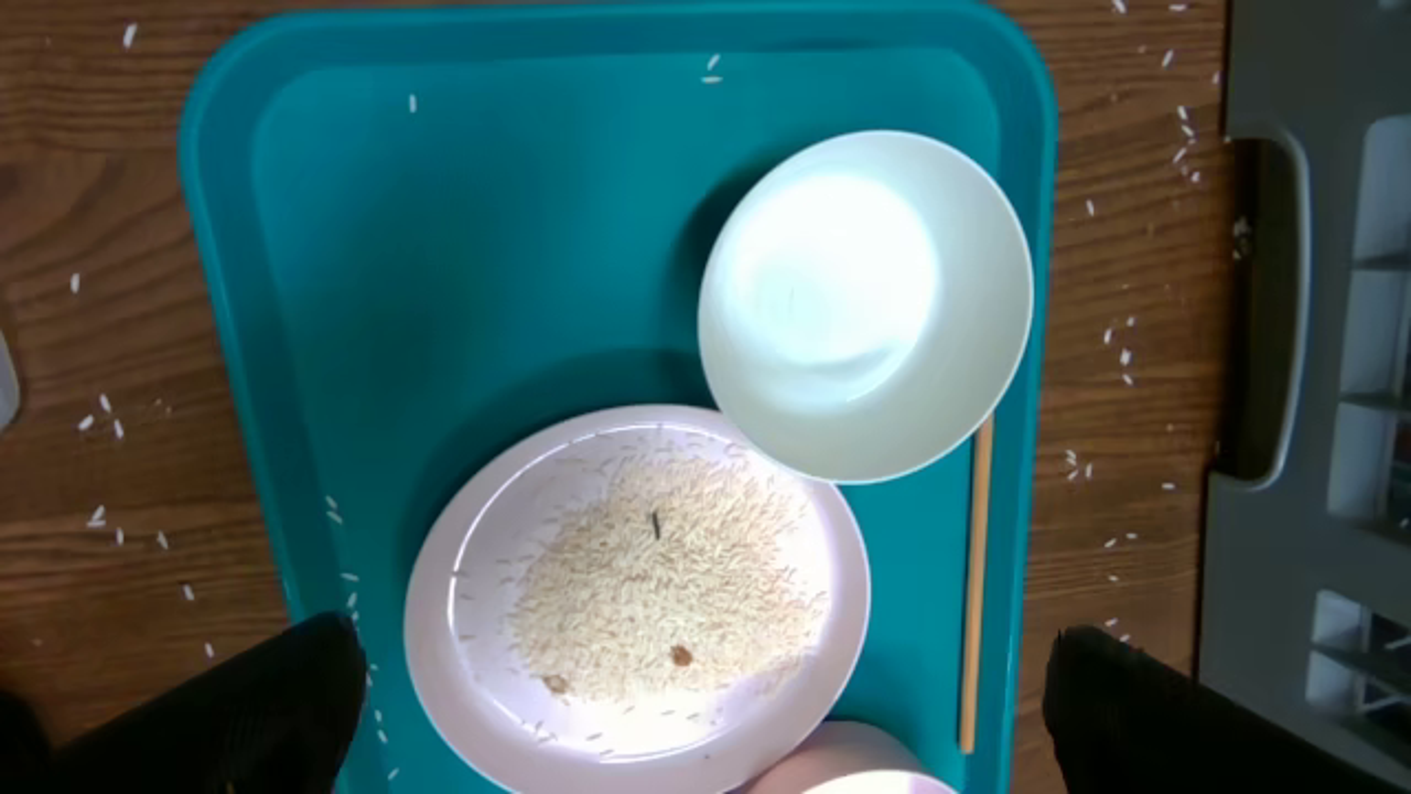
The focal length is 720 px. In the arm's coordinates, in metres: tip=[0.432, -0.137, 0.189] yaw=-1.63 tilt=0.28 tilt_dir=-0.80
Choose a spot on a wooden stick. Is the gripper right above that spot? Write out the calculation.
Wooden stick: at (977, 510)
Spot straight below the gripper: (612, 364)
Gap right in the picture ≈ 0.160 m
Gap up in the picture ≈ -0.071 m
Picture right, in the arm's axes = (cos(yaw), sin(yaw)) = (cos(-1.63), sin(-1.63)) = (-0.059, -0.998)
Picture up, in the arm's axes = (-sin(yaw), cos(yaw)) = (0.998, -0.059)
Move = gap right * picture right + gap up * picture up = 0.160 * (-0.059, -0.998) + (-0.071) * (0.998, -0.059) = (-0.080, -0.155) m
Goal = tip + move = (0.432, -0.137) + (-0.080, -0.155) = (0.352, -0.292) m
Length of the move = sqrt((-0.080)^2 + (-0.155)^2) = 0.174 m
Lined up (within 0.02 m)? 0.174 >= 0.02, so no
